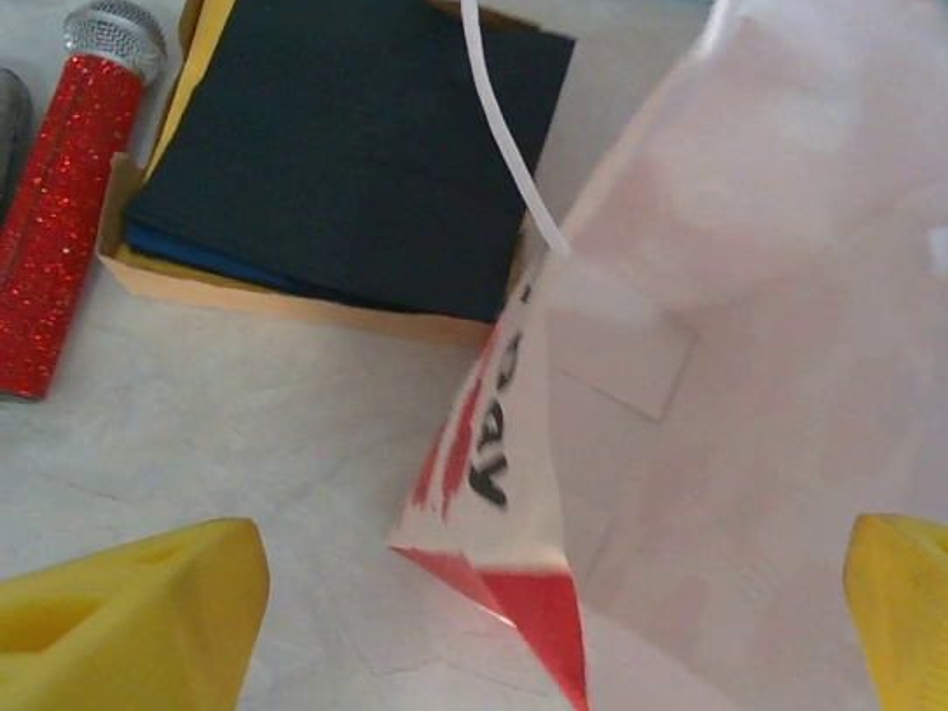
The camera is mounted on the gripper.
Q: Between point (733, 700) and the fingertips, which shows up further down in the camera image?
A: point (733, 700)
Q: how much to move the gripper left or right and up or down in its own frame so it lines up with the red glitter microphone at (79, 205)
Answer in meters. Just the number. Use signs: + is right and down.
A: [-0.243, 0.040]
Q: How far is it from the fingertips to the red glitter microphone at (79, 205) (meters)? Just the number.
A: 0.364
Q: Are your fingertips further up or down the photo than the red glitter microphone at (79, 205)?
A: down
